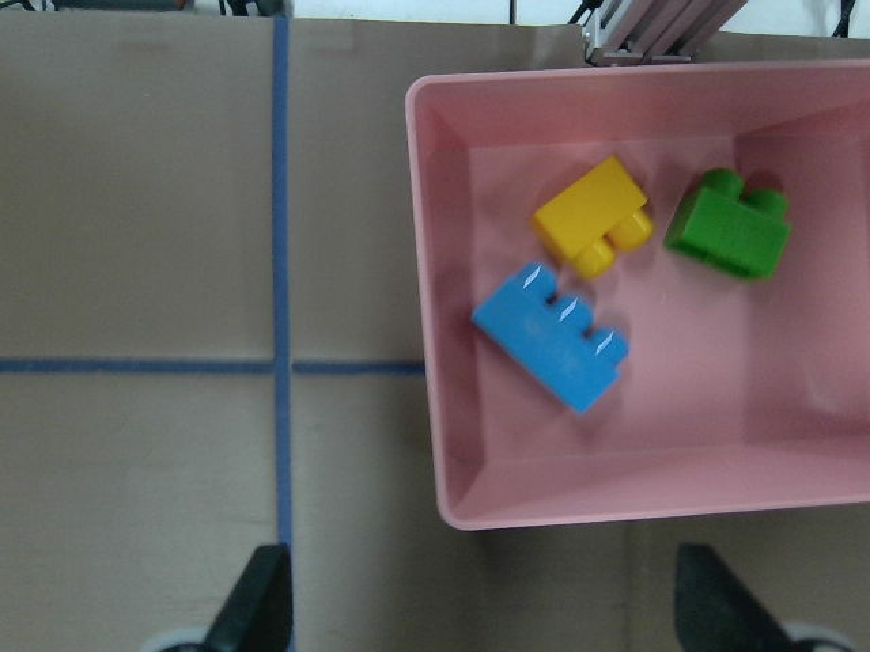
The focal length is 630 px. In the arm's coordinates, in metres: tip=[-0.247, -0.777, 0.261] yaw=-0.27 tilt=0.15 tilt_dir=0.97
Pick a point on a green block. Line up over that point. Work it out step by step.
Green block: at (736, 234)
Going straight down, the gripper lands at: (449, 444)
Offset right in the image ~ 0.186 m
Offset up in the image ~ 0.120 m
Image right, in the arm's axes = (cos(yaw), sin(yaw)) = (cos(-0.27), sin(-0.27)) = (0.964, -0.267)
Image up, in the arm's axes = (-sin(yaw), cos(yaw)) = (0.267, 0.964)
Move = offset right * image right + offset up * image up = 0.186 * (0.964, -0.267) + 0.120 * (0.267, 0.964) = (0.211, 0.066) m
Target = tip + move = (-0.247, -0.777) + (0.211, 0.066) = (-0.036, -0.711) m
Distance to move = sqrt(0.211**2 + 0.066**2) = 0.221 m
Lined up to begin with (within 0.02 m)? 0.221 >= 0.02, so no
